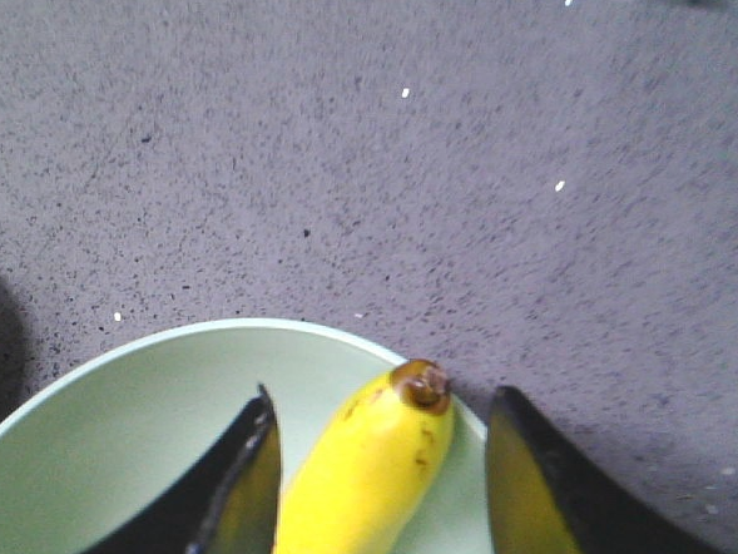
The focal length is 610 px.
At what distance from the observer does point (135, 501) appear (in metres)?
0.235

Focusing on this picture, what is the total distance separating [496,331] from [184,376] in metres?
0.152

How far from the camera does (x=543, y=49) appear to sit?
0.395 meters

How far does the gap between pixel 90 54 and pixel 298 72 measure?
151 millimetres

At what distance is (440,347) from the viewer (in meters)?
0.297

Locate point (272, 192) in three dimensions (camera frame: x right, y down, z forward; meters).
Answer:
(-0.056, -0.049, 0.354)

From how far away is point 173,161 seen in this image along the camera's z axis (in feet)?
1.220

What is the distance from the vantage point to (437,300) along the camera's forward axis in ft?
1.017

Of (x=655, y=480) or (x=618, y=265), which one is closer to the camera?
(x=655, y=480)

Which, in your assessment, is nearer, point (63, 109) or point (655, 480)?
point (655, 480)

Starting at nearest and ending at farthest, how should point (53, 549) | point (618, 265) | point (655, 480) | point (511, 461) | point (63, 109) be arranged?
1. point (511, 461)
2. point (53, 549)
3. point (655, 480)
4. point (618, 265)
5. point (63, 109)

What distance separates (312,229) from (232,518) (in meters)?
0.260

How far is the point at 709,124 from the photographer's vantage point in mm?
353

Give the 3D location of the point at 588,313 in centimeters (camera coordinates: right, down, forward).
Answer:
(10.7, 1.8, 30.0)

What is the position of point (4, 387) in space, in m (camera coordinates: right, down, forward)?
(-0.178, 0.054, 0.303)

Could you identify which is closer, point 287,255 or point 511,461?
point 511,461

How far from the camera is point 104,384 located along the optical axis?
0.207 meters

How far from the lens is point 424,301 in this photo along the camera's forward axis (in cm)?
31.0

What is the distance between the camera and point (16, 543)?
208 mm

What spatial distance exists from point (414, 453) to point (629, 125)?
0.271 metres

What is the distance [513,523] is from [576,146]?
300 mm

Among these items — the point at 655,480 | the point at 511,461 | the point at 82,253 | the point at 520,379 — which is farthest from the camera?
the point at 82,253

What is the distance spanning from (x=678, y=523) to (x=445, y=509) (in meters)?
0.109
